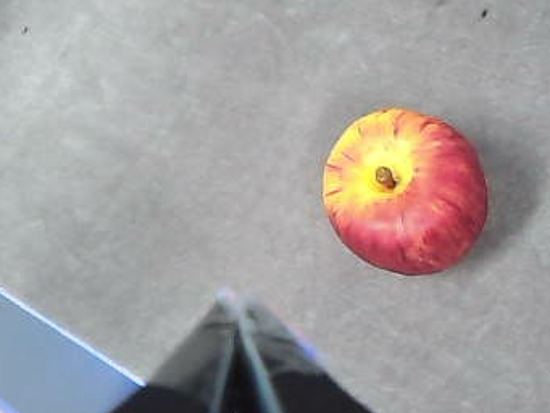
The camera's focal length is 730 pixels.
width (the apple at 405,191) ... 68 millimetres
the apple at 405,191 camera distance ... 300 millimetres
